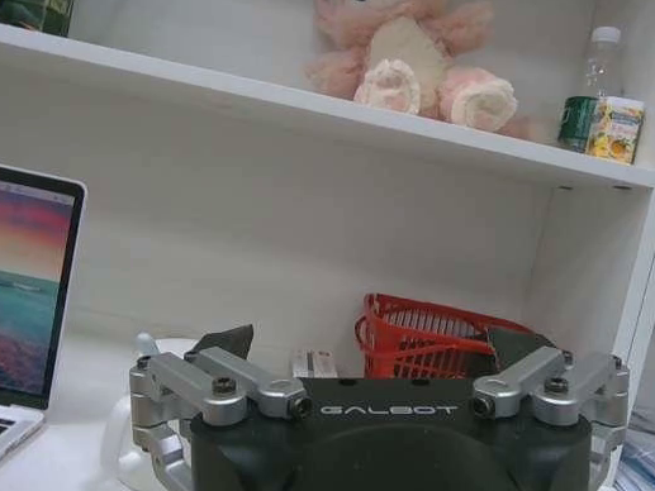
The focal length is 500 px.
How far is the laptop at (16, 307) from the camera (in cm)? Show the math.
Real span ≈ 22.3 cm
Edges: (16, 170), (16, 446)
Apparent span = 446 - 170 = 276 px
Depth = focal length × real span / apparent span = 500 × 22.3 / 276 = 40.4 cm
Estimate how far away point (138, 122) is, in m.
0.726
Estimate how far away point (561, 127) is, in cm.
63.0
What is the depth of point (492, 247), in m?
0.759
